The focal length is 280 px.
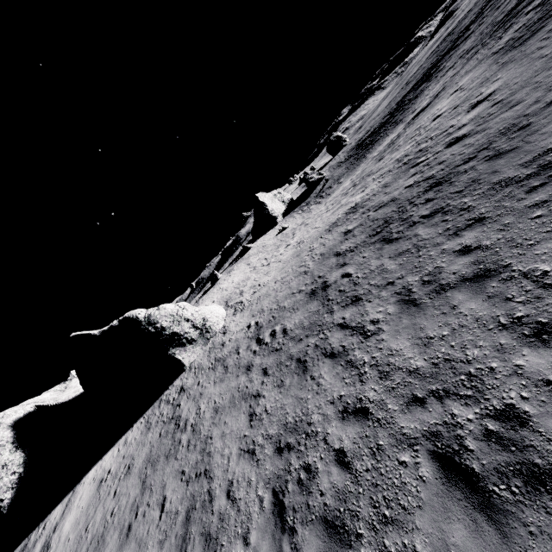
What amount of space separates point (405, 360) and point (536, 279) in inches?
113

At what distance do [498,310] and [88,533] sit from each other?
59.8 feet

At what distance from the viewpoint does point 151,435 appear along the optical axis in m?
15.4

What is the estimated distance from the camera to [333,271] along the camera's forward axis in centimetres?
1311

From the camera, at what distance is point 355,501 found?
4.98 metres

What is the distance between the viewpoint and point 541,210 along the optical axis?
602 centimetres

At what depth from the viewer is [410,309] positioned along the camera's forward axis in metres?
7.24

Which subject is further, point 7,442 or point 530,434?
point 7,442

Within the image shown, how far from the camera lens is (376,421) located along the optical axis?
5.76 metres

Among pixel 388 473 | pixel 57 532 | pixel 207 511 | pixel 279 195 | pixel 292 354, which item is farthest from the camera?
pixel 279 195

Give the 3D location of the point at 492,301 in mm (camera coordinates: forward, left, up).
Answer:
(5500, -4323, -507)

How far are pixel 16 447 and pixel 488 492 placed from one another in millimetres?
25404

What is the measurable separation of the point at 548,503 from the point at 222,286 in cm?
3573

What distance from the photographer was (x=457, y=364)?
5.22 metres

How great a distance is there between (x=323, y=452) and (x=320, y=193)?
164 feet

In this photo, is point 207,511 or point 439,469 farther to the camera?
point 207,511

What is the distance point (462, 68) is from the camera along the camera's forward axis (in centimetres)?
2314

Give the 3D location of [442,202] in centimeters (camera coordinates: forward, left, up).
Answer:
(951, -575, 254)

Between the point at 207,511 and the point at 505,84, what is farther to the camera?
the point at 505,84

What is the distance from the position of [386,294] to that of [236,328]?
482 inches

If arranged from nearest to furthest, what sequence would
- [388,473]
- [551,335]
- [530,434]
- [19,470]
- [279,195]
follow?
[530,434] → [551,335] → [388,473] → [19,470] → [279,195]

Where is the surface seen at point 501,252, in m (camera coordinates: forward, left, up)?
(6.13, -5.01, 0.53)

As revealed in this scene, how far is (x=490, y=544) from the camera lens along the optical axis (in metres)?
3.37
